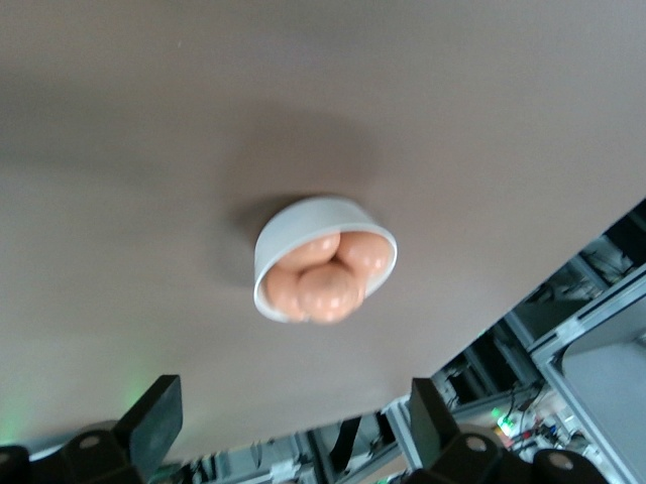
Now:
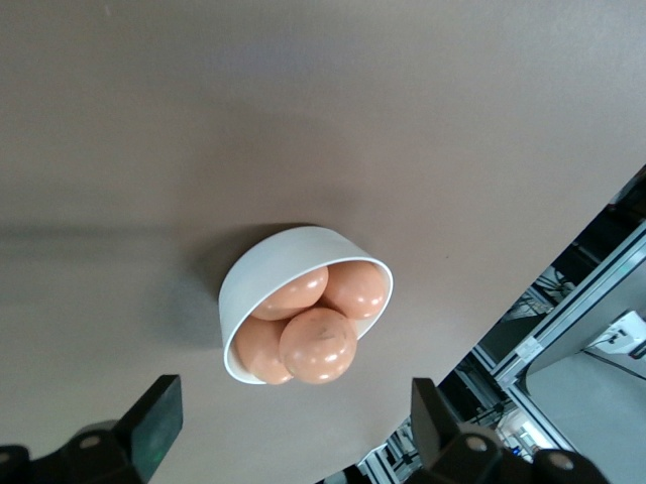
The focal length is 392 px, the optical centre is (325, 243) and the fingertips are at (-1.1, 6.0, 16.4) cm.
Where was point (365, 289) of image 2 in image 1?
[371, 254]
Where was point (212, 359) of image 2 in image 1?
[247, 297]
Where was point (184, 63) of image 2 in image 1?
[232, 74]
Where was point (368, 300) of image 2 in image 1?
[373, 264]
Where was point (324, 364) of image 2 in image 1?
[329, 309]
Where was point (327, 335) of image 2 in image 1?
[332, 286]
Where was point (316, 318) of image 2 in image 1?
[326, 272]
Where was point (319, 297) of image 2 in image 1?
[332, 257]
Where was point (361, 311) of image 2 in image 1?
[367, 271]
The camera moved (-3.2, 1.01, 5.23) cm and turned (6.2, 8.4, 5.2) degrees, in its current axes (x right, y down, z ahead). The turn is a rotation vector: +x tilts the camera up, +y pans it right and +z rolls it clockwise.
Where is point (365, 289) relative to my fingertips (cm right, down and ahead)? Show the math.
Same point in image 1: (371, 254)
Lens distortion: small
Without the rotation = (371, 254) rotated by (-6.2, -8.4, -5.2) degrees = (316, 295)
Parallax in x = 316 − 365 = -49 px
Pixels from centre = 316 − 325 = -9 px
Depth = (focal length × move right − pixels from centre × move ahead) / parallax = (392 × (-3.2) − (-9) × 5.23) / (-49) = (-1254.4 − (-47.07)) / (-49) = -1207.33 / (-49) = 24.6 cm
Right of the camera = (x − centre x) × depth / focal length = (365 − 325) × 24.6 / 392 = 2.5 cm
Down from the camera = (y − centre y) × depth / focal length = (289 − 243) × 24.6 / 392 = 2.9 cm
Offset = (right, down, depth) − fingertips = (2.5, 2.9, 24.6) − (-1.1, 6.0, 16.4) = (3.6, -3.1, 8.2) cm
Would closing now pinch that exact spot? no
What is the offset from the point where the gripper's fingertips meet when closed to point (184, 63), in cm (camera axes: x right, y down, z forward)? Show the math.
Same point in image 1: (232, 74)
Lens distortion: small
Without the rotation = (232, 74) rotated by (-6.2, -8.4, -5.2) degrees = (160, 127)
Parallax in y = 127 − 63 = 64 px
Pixels from centre = 127 − 243 = -116 px
Depth = (focal length × move down − pixels from centre × move ahead) / parallax = (392 × 1.01 − (-116) × 5.23) / 64 = (395.92 − (-606.68)) / 64 = 1002.6 / 64 = 15.7 cm
Right of the camera ≈ -5.7 cm
Down from the camera ≈ -7.3 cm
Offset = (right, down, depth) − fingertips = (-5.7, -7.3, 15.7) − (-1.1, 6.0, 16.4) = (-4.6, -13.3, -0.7) cm
Would closing now pinch that exact spot? no
